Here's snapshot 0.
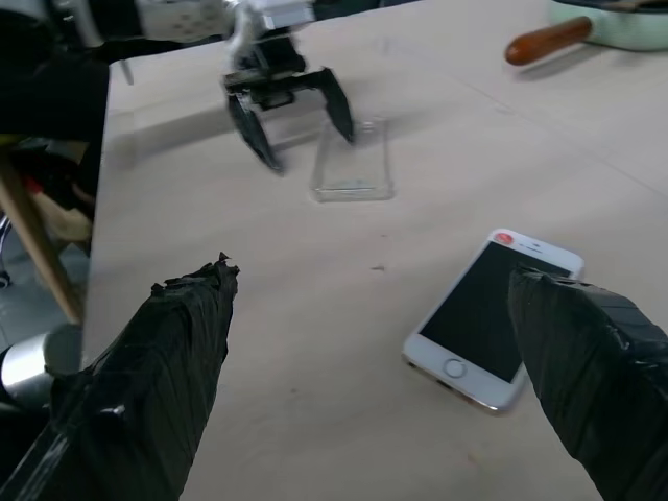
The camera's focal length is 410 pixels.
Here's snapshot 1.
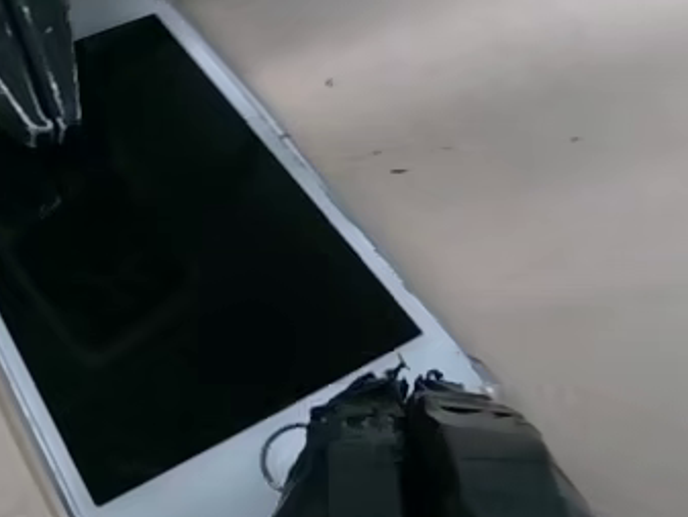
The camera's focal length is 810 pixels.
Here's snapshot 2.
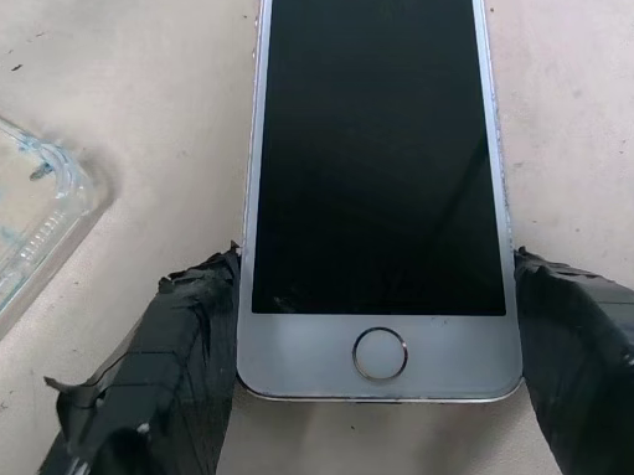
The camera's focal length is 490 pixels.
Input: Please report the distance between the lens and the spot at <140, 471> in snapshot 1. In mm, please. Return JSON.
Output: {"result_mm": 101}
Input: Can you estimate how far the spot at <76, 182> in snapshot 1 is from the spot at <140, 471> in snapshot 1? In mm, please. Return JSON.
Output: {"result_mm": 50}
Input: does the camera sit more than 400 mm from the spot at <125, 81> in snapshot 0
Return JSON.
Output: {"result": true}
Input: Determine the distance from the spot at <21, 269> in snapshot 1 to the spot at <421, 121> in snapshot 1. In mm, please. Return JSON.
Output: {"result_mm": 67}
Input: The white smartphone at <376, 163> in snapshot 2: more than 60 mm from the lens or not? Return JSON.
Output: {"result": true}
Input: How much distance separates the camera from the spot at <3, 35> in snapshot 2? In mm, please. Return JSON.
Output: {"result_mm": 122}
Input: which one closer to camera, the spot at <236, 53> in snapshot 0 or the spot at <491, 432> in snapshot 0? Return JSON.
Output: {"result": "spot at <491, 432> in snapshot 0"}
